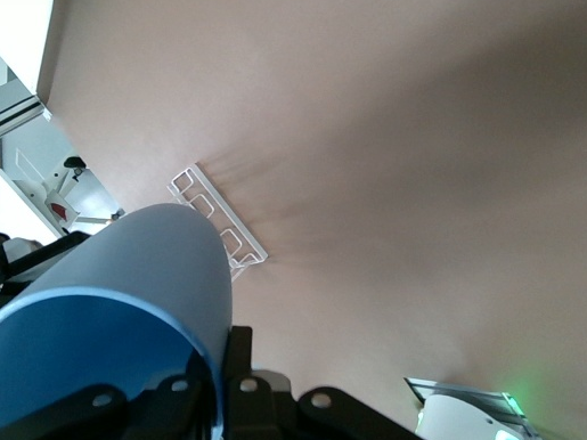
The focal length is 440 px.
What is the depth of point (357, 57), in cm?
48.7
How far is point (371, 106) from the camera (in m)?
0.513
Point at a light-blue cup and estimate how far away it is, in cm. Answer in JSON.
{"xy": [119, 315], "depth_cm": 20.3}
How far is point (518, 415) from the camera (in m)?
0.677
